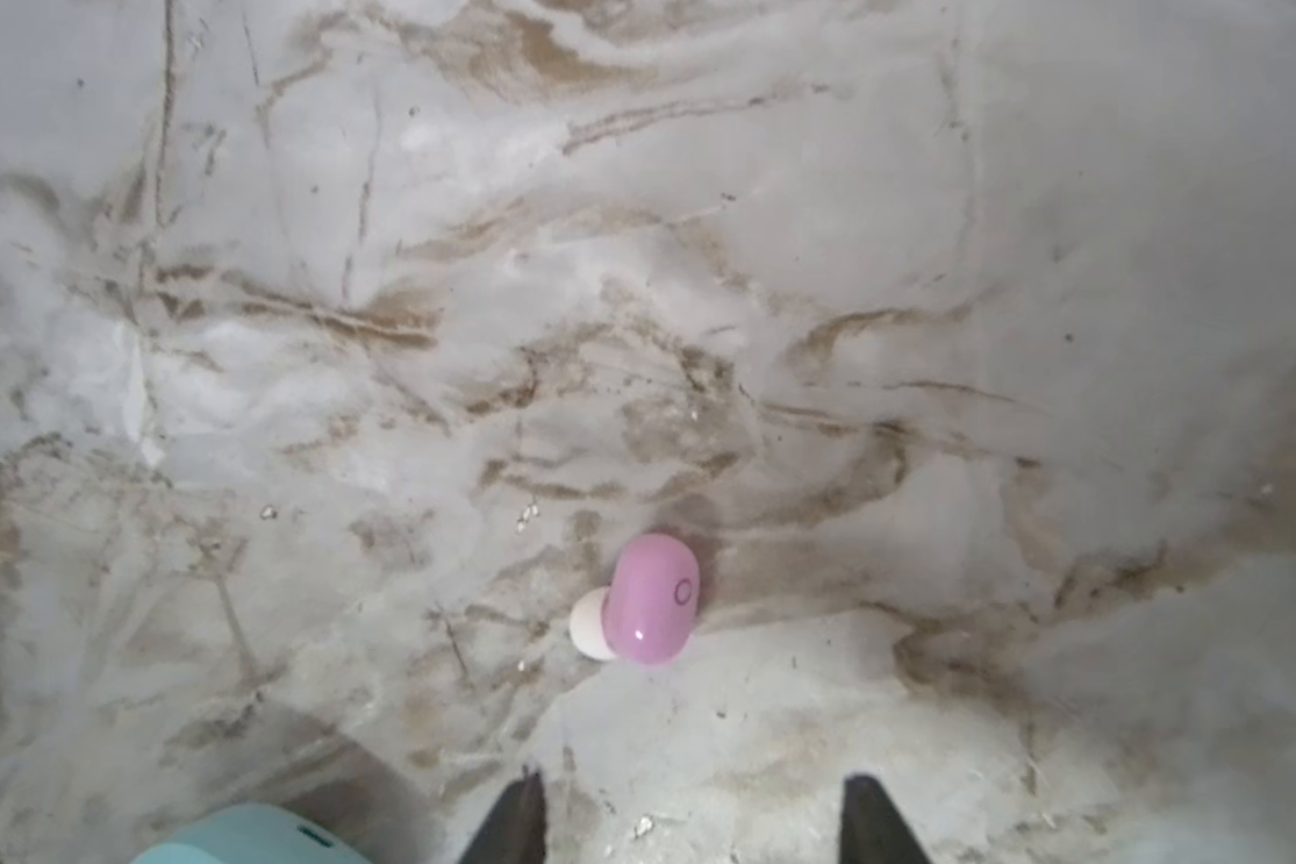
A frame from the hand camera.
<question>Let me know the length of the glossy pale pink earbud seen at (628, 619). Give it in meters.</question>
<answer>0.025</answer>
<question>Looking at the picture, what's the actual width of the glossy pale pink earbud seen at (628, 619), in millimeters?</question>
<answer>16</answer>
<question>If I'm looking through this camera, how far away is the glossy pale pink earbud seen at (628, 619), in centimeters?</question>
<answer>13.7</answer>
